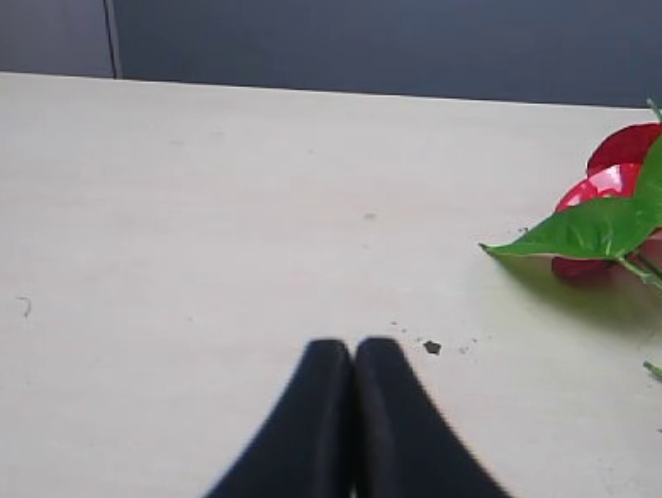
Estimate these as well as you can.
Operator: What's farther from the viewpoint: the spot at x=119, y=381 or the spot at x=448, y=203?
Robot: the spot at x=448, y=203
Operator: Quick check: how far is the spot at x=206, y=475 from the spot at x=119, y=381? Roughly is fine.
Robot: 0.07 metres
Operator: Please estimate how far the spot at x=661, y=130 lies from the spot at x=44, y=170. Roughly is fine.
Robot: 0.40 metres
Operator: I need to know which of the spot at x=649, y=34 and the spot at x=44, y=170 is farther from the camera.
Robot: the spot at x=649, y=34
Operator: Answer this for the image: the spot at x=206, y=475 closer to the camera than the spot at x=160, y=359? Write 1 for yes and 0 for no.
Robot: 1
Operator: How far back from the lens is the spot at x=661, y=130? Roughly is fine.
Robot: 0.47 metres
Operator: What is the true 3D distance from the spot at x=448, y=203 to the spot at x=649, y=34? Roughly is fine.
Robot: 0.39 metres
